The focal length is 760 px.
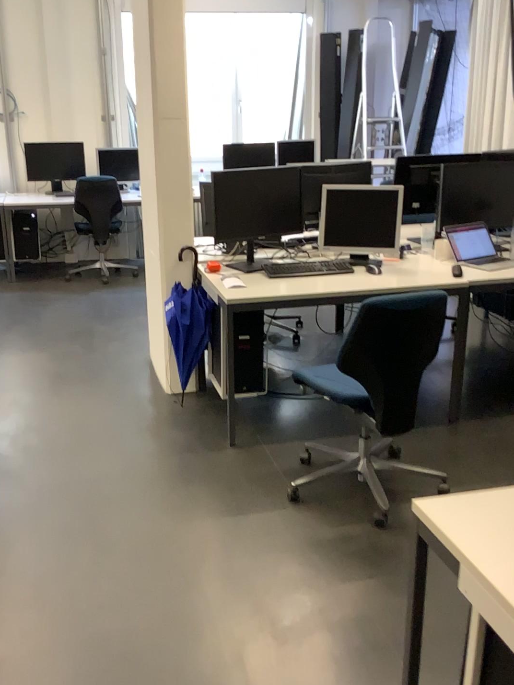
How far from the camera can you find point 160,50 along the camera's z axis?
3.77m

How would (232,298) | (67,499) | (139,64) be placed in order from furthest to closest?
(139,64)
(232,298)
(67,499)

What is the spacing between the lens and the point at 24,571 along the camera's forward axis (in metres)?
2.64

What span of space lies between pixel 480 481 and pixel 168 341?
1.81 metres

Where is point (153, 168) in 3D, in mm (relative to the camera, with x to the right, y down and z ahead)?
(-531, -891, 3923)

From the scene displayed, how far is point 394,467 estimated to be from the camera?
3.40 meters

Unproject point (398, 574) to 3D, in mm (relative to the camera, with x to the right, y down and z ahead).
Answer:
(486, 802, 2626)

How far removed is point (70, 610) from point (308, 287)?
180 cm

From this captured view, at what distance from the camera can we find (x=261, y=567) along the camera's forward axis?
2668 millimetres

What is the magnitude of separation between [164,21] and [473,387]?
8.28 ft

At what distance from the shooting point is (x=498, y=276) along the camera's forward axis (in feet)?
12.3

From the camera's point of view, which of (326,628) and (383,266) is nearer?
(326,628)

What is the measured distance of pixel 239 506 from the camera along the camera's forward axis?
3.10 metres

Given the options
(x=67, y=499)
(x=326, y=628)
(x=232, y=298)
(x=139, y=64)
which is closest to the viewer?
(x=326, y=628)

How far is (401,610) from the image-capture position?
2.44 meters

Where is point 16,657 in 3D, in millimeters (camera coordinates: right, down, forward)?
(-704, 924, 2219)

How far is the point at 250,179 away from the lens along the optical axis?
3.97 metres

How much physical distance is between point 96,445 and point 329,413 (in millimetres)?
1185

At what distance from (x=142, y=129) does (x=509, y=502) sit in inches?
114

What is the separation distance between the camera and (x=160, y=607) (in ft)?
8.05

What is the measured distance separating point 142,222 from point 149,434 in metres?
1.15

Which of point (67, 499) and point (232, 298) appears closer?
point (67, 499)
